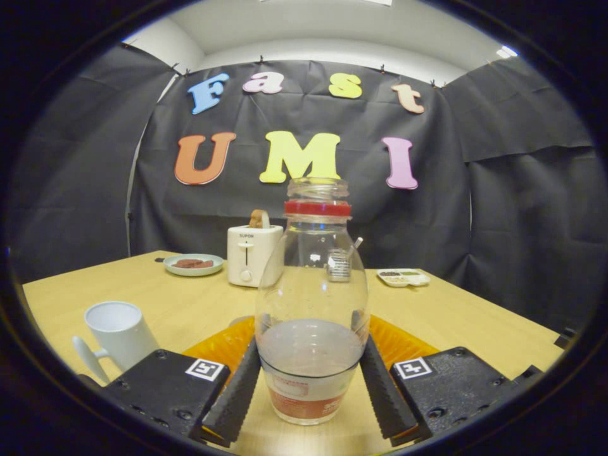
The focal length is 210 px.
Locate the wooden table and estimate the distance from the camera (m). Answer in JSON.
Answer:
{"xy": [468, 316], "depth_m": 0.272}

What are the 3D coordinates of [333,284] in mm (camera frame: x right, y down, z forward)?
(12, 27, 84)

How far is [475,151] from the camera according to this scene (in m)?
0.74

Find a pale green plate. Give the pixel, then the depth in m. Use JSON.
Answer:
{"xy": [194, 264], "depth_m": 0.613}

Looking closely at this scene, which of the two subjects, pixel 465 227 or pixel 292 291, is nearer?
pixel 292 291

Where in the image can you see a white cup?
(120,332)

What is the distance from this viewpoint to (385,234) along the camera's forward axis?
2.756 feet

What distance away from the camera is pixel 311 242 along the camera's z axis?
0.09 m

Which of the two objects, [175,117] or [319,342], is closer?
[319,342]

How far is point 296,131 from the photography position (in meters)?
0.87

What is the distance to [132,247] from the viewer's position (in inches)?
34.40

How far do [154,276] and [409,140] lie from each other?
3.979ft

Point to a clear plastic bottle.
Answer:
[313, 285]

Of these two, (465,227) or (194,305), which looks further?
(465,227)

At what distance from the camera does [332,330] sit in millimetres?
81

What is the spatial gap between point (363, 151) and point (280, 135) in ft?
1.28

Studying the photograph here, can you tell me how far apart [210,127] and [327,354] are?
45.91 inches

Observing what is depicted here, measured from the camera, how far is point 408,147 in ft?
2.79

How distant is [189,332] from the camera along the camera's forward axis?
0.760 feet

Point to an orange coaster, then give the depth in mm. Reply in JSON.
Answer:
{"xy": [398, 344], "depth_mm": 83}

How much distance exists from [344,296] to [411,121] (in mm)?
1183

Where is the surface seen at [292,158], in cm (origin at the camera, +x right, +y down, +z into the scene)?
(-5.0, -35.3, 86.4)

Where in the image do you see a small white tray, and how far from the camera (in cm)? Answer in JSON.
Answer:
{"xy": [403, 277], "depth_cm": 57.3}
